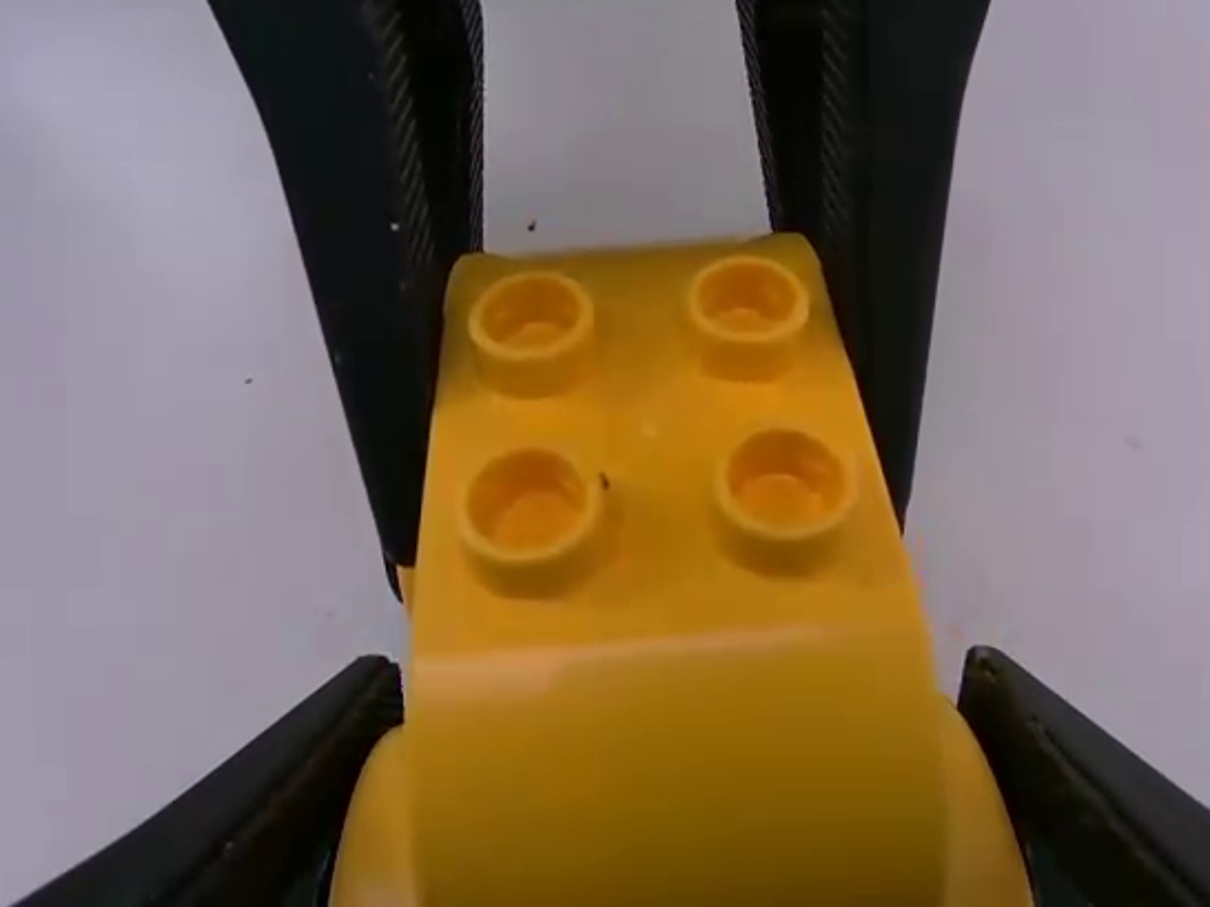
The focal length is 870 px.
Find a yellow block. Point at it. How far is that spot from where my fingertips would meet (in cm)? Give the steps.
Where the fingertips would meet: pixel (678, 703), depth ≈ 9.5 cm
Yellow block: pixel (677, 706), depth ≈ 5.5 cm
Forward = object depth − fingertip depth = 5.5 − 9.5 = -4.0 cm
Right of the fingertips ≈ 0.0 cm
Down from the fingertips ≈ -1.4 cm
Straight-line distance = √(forward² + right² + down²) = √((-4.0)² + 0.0² + (-1.4)²) = 4.2 cm
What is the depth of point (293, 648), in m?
0.112
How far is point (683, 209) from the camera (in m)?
0.167
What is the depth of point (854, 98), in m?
0.065
